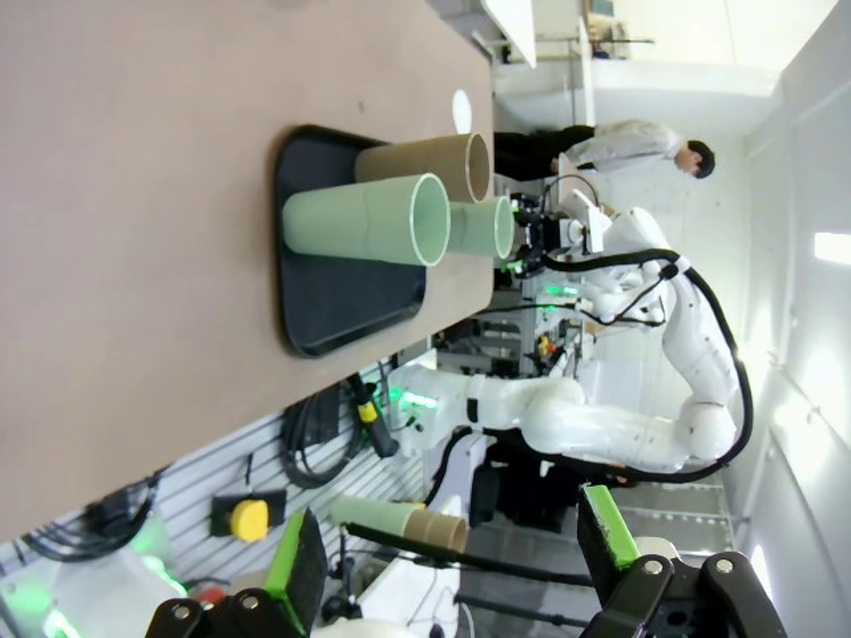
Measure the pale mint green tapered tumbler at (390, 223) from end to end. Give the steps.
Physical size ≈ 17.3 cm
Edges: (283, 237), (450, 216)
Apparent size = √((450 − 283)² + (237 − 216)²) = 168 px
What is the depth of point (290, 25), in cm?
44.9
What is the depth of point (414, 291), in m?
0.778
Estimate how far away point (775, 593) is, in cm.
234.3
